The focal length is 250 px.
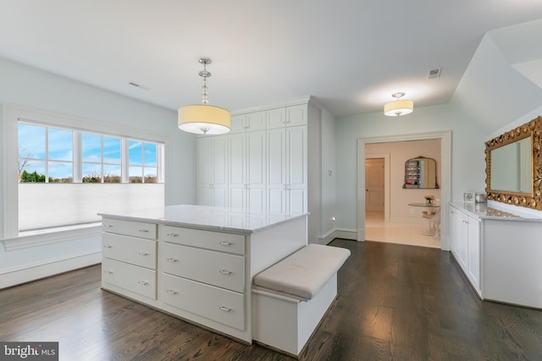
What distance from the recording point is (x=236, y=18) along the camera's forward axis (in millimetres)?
2033

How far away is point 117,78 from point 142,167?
163 cm

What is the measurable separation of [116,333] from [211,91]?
3.11 m

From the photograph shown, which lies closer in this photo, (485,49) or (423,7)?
(423,7)

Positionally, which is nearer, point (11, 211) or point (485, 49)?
point (485, 49)

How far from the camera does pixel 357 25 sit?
6.97 feet

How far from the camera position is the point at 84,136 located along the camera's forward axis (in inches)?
141

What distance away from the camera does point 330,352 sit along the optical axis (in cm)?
170

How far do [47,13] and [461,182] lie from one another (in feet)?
18.3

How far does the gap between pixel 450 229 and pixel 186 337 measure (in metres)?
4.25

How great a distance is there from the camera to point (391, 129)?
4598 mm

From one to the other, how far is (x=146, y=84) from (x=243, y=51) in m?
1.72

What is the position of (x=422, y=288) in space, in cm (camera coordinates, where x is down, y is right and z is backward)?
(120, 167, -271)

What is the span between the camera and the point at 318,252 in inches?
92.0

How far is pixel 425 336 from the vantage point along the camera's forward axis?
6.14ft

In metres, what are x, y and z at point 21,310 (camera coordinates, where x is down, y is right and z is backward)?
(1.19, -2.28, -2.25)

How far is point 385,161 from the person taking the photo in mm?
7508

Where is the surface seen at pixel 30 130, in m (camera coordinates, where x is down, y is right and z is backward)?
(-0.63, -3.01, -3.07)

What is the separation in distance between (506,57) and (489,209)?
187 centimetres

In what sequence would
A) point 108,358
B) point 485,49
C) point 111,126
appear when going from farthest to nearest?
point 111,126, point 485,49, point 108,358

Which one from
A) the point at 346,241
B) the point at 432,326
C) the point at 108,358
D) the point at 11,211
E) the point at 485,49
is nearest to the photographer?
the point at 108,358

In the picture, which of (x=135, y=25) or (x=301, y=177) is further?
(x=301, y=177)

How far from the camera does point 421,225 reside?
6582 mm
